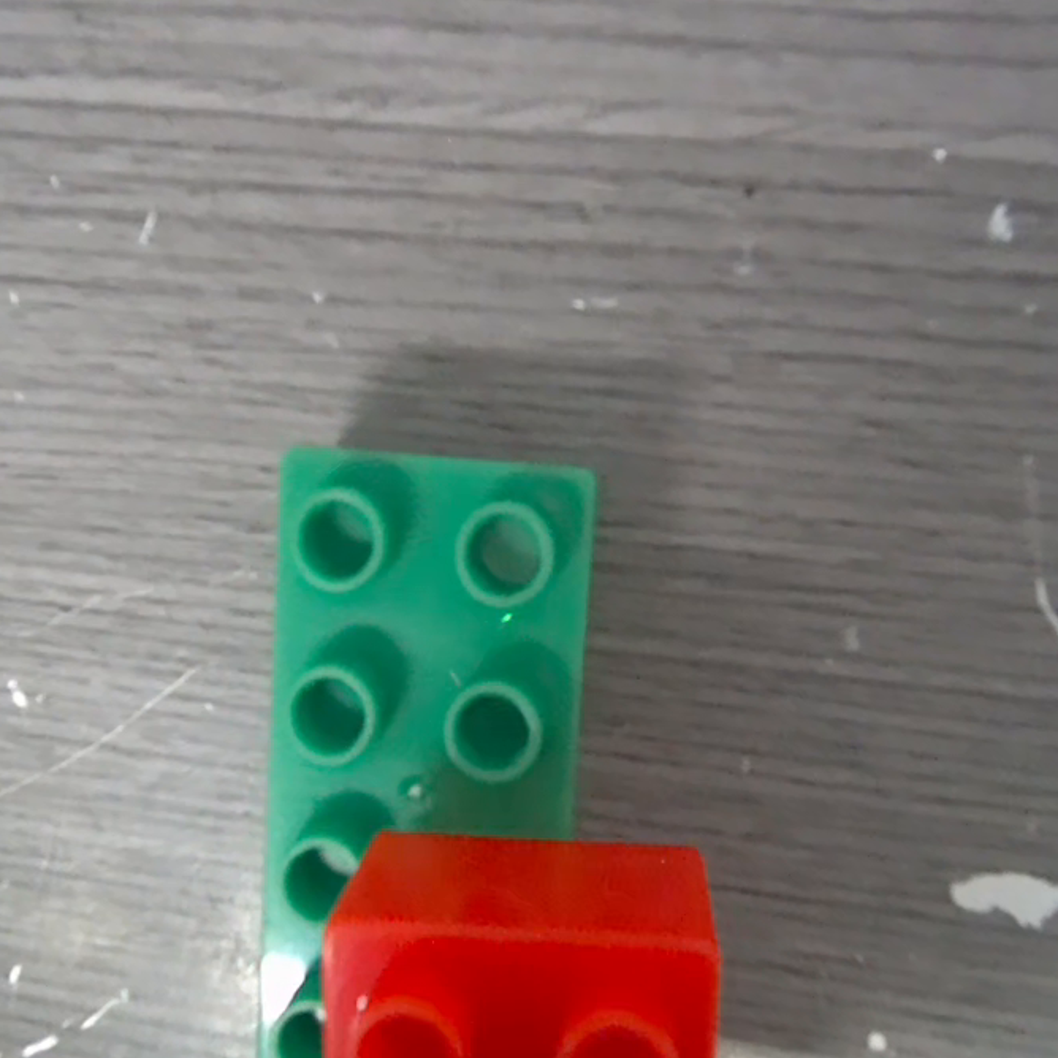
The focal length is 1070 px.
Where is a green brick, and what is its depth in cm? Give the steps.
Pixel: (431, 555)
Opposite edges: (269, 768), (576, 783)
Size in pixels = √((576 - 269)² + (783 - 768)²) = 307 px
Physical size ≈ 3.1 cm
Distance = focal length · physical size / size in pixels = 1070 · 3.1 / 307 = 10.8 cm
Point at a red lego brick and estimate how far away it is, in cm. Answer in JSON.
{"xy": [515, 963], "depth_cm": 8.2}
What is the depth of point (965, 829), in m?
0.120
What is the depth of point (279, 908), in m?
0.107
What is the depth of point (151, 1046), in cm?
13.7
